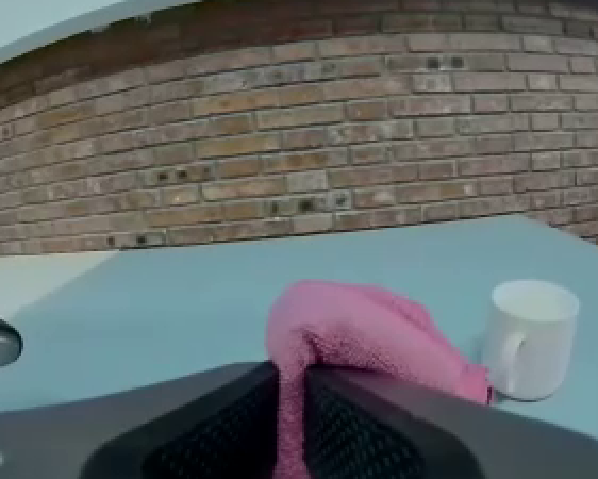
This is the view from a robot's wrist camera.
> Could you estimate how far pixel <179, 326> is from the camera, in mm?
469
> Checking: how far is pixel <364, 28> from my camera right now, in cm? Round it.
72
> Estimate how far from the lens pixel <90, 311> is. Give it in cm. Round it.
53
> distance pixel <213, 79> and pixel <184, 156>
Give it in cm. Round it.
22
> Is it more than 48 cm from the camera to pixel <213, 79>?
Yes.
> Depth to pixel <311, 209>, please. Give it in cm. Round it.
86
